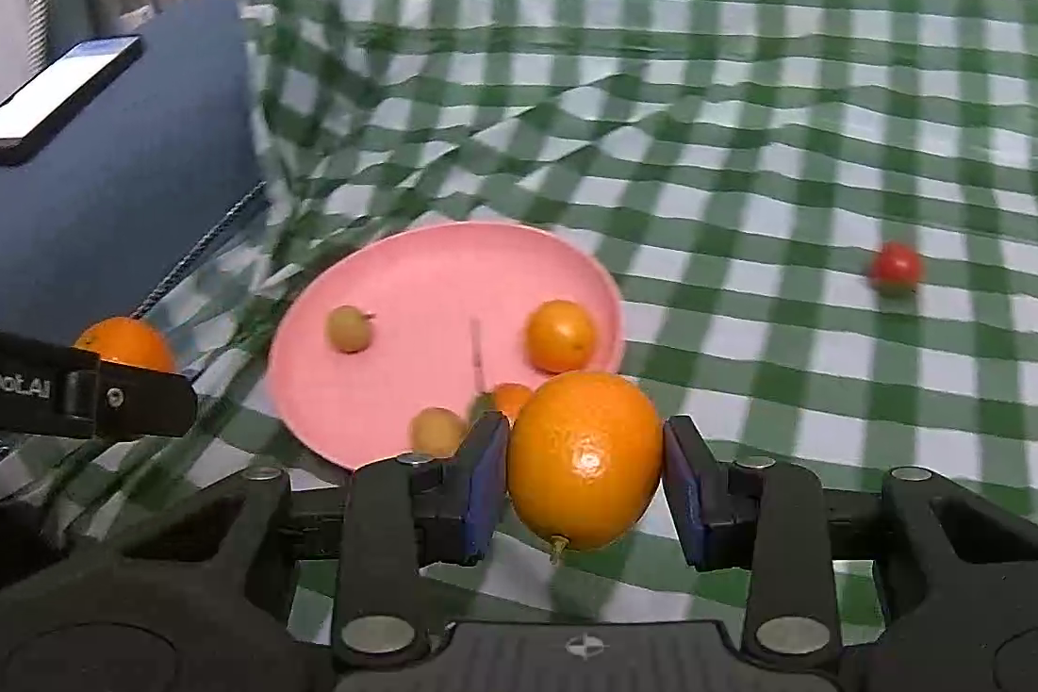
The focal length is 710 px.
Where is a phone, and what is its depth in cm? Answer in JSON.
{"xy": [31, 116], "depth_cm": 34.8}
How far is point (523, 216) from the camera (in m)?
0.502
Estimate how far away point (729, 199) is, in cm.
49.2
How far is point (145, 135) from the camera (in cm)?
40.7
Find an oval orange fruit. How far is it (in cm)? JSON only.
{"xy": [125, 341], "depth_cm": 18.1}
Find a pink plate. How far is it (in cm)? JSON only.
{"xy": [424, 282], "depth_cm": 44.1}
